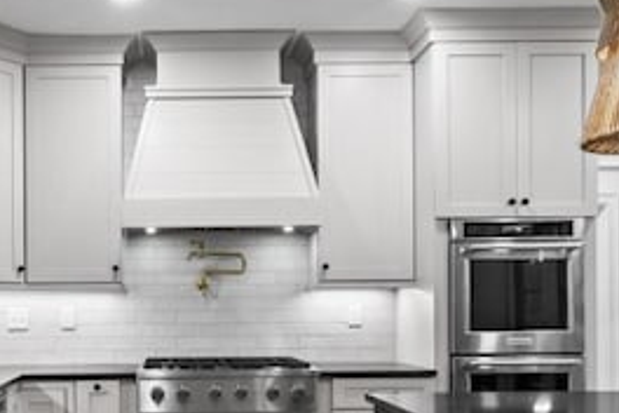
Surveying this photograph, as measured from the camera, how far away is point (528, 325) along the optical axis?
410cm

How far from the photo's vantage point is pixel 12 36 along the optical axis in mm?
3976

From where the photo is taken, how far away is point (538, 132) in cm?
428

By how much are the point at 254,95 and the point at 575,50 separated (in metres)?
1.68

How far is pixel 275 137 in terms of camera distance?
4243 mm

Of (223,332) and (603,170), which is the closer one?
(223,332)

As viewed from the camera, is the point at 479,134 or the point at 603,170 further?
the point at 603,170

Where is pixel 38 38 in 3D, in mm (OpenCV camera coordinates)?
(-1500, -922, 4091)

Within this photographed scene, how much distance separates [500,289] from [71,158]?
2405 mm

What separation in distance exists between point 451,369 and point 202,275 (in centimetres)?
149

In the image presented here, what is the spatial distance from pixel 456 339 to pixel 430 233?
575 millimetres

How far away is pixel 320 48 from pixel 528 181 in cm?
132

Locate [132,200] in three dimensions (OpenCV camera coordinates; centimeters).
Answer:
(-97, -3, 402)

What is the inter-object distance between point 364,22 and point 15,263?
2283 millimetres

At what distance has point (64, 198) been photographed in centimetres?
400

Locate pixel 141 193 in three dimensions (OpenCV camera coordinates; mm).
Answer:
(-922, -70, 4040)

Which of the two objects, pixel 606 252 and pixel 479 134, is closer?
pixel 479 134

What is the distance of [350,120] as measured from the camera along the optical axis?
4.31 meters

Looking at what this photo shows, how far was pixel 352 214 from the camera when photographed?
166 inches

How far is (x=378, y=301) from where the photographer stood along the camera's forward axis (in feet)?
15.1

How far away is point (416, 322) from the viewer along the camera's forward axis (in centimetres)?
429
